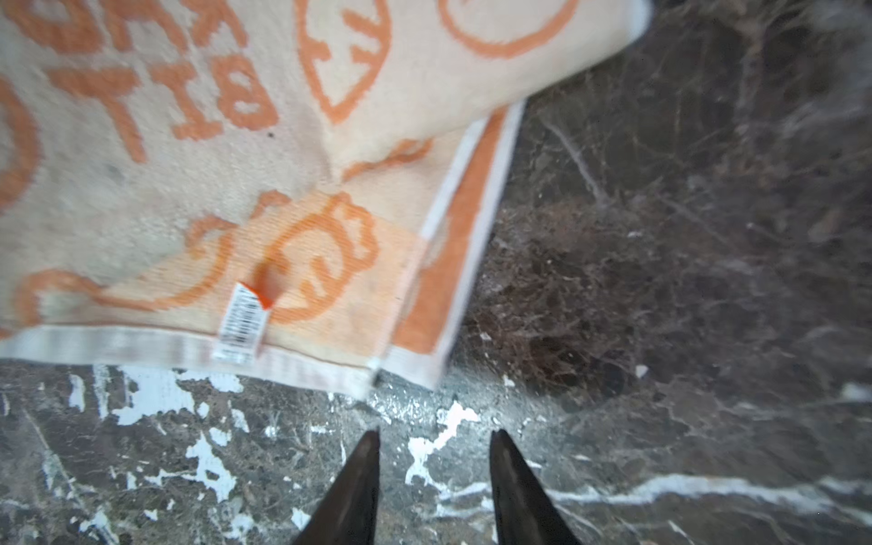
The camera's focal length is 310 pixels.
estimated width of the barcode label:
0.8 inches
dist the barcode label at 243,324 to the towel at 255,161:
3.1 inches
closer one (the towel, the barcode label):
the towel
